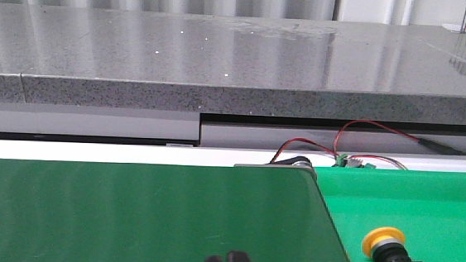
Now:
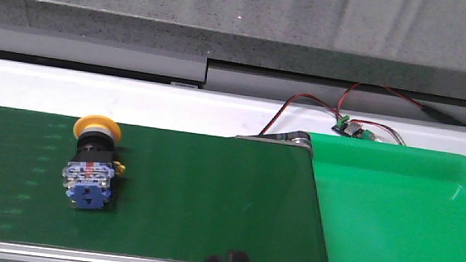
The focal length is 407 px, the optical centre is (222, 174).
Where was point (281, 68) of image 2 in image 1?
[272, 114]
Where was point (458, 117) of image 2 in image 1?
[458, 147]
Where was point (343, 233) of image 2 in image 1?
[363, 258]
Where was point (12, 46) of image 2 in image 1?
[9, 124]
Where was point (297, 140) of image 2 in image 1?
[297, 163]
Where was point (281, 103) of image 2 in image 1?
[276, 150]
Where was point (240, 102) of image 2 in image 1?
[236, 153]
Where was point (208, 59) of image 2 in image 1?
[201, 115]
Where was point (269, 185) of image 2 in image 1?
[274, 203]
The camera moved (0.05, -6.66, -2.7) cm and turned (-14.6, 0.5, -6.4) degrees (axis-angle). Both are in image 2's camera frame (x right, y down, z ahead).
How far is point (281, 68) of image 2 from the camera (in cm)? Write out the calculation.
Same point in image 1: (272, 114)
Lens distortion: small
Without the rotation = (272, 114) rotated by (14.6, -0.5, 6.4) degrees = (285, 8)
Disparity in y = 8 - 68 = -60 px
Pixels from centre = 8 - 174 = -166 px
Depth = (focal length * move down - pixels from centre * move ahead) / disparity = (407 * (-6.66) - (-166) * (-2.7)) / (-60) = (-2710.62 - 448.2) / (-60) = -3158.82 / (-60) = 52.6 cm
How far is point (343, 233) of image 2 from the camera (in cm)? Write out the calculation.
Same point in image 1: (363, 258)
Lens distortion: small
Without the rotation = (363, 258) rotated by (14.6, -0.5, 6.4) degrees = (351, 168)
Disparity in y = 168 - 233 = -65 px
Pixels from centre = 168 - 174 = -6 px
Depth = (focal length * move down - pixels from centre * move ahead) / disparity = (407 * (-6.66) - (-6) * (-2.7)) / (-65) = (-2710.62 - 16.2) / (-65) = -2726.82 / (-65) = 42.0 cm
